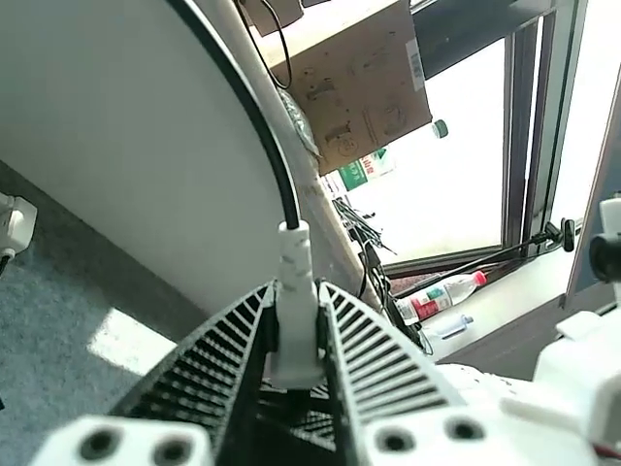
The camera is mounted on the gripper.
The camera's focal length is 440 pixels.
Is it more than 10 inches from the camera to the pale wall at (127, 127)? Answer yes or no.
yes
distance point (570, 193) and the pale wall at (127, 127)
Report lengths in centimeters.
approximately 210.1 centimeters
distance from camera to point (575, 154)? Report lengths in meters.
approximately 1.841 meters
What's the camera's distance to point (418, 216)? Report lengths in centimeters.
approximately 203.6 centimeters
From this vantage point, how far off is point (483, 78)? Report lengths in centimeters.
approximately 157.6 centimeters
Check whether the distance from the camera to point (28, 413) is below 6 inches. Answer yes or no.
no
